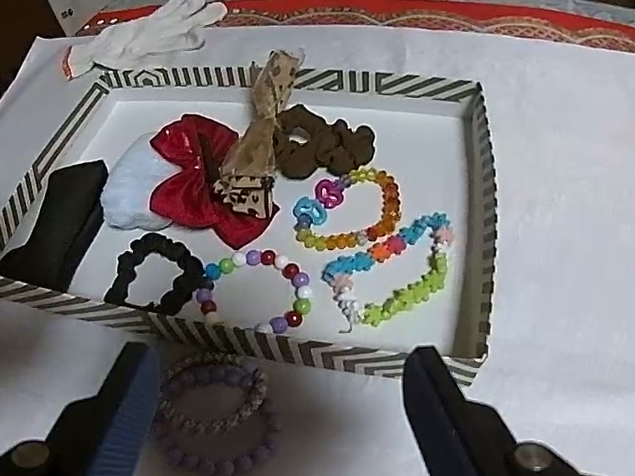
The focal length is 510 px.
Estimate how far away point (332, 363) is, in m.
0.259
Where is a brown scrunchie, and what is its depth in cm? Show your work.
Location: (324, 149)
Endpoints: (275, 142), (374, 142)
Size in the image = 374 − 275 = 99 px
True size ≈ 7.1 cm
Depth = focal length × true size ÷ size in the image = 510 × 7.1 ÷ 99 = 36.6 cm
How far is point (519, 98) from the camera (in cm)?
39.6
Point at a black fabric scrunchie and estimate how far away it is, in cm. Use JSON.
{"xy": [151, 274], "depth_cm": 32.5}
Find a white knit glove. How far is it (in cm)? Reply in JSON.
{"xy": [147, 32], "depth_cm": 53.5}
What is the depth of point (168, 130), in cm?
35.9
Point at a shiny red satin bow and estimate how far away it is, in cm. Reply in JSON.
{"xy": [197, 178], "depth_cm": 33.9}
